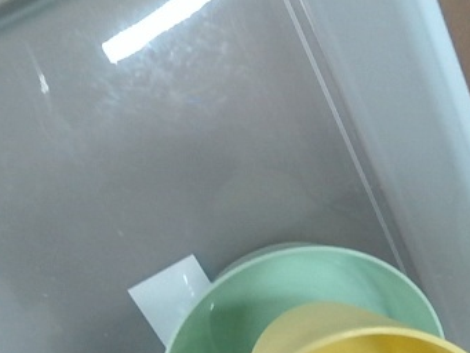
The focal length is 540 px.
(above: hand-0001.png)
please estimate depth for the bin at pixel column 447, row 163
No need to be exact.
0.25m.

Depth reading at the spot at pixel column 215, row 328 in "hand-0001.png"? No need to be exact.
0.22m.

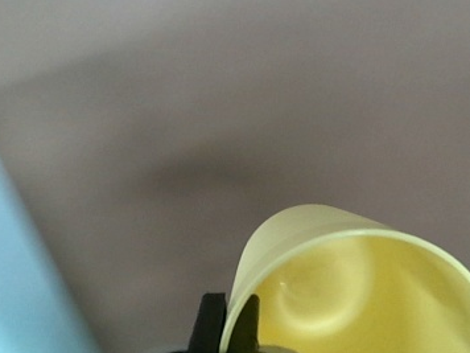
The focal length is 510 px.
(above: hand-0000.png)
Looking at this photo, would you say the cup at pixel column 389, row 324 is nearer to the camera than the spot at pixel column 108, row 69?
Yes.

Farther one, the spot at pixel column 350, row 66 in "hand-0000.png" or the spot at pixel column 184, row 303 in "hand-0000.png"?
The spot at pixel column 184, row 303 in "hand-0000.png".

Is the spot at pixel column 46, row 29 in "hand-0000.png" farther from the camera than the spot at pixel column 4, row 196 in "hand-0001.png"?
Yes.

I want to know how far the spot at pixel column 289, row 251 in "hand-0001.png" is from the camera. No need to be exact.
0.21m.

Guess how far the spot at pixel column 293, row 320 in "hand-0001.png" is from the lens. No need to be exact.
0.18m.

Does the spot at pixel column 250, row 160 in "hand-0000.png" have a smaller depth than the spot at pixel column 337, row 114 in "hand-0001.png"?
No.

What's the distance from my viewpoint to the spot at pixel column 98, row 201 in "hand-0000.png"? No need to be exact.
0.34m.

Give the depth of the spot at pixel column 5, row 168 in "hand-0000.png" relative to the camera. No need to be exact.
0.33m.

